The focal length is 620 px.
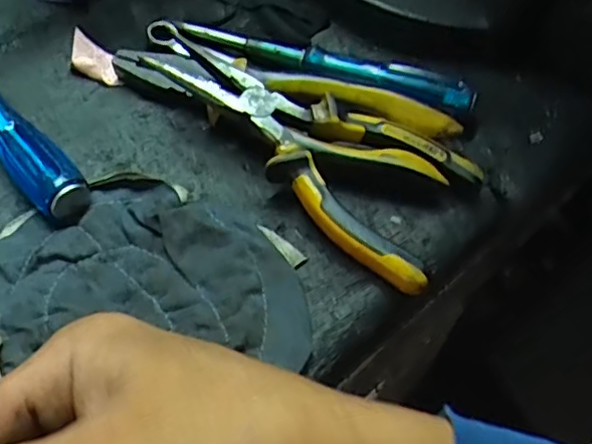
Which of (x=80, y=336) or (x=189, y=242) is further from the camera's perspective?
(x=189, y=242)

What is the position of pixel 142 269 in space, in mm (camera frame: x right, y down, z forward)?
(-75, 23, 299)

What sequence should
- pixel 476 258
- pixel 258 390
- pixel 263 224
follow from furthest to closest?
pixel 476 258 > pixel 263 224 > pixel 258 390

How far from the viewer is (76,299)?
285 millimetres

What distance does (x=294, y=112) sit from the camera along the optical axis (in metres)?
0.335

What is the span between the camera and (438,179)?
1.092 feet

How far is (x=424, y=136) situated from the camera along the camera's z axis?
1.119ft

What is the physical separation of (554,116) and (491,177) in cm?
7.1

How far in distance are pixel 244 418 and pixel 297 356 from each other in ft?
0.430

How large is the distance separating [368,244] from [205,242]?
80 millimetres

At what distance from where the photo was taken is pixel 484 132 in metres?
0.378

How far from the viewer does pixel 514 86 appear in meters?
0.399

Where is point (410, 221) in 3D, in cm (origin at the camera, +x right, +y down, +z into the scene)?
(6.1, 0.0, 33.6)

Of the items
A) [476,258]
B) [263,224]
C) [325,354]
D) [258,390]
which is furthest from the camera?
[476,258]

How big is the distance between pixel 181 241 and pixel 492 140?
0.646 feet

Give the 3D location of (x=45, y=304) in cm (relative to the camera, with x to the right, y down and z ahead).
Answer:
(-11.6, 3.8, 28.3)

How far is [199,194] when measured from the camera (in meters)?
0.335

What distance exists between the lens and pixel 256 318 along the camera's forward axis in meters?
0.288

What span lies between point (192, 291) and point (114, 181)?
0.078 m

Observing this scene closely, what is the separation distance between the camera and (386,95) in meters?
0.347

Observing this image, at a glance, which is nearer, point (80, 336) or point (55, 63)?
point (80, 336)

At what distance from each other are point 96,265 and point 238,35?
17.7 cm
